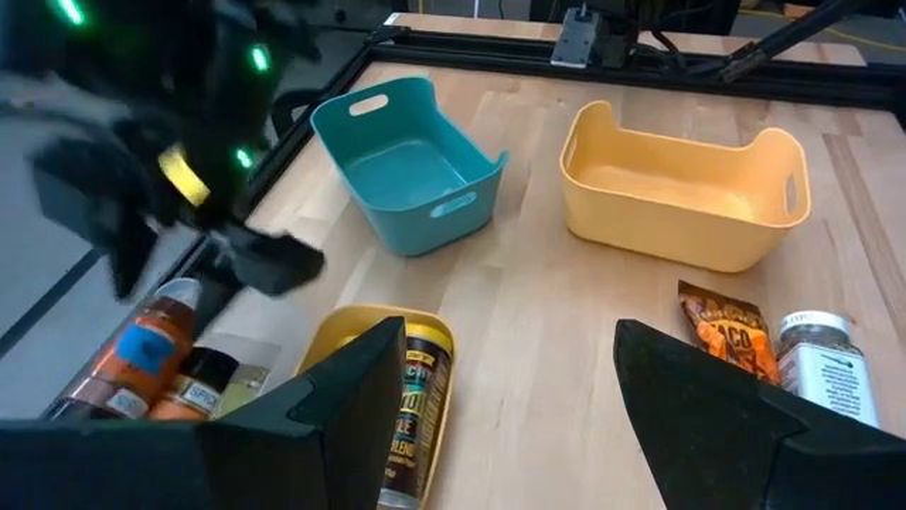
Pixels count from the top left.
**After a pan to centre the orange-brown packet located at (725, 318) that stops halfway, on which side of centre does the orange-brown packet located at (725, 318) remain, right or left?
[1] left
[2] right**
2

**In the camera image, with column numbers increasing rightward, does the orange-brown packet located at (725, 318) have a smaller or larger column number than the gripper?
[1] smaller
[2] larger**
2

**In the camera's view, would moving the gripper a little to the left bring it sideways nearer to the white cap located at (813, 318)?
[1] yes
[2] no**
2

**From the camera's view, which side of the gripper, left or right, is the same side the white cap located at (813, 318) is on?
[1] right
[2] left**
1

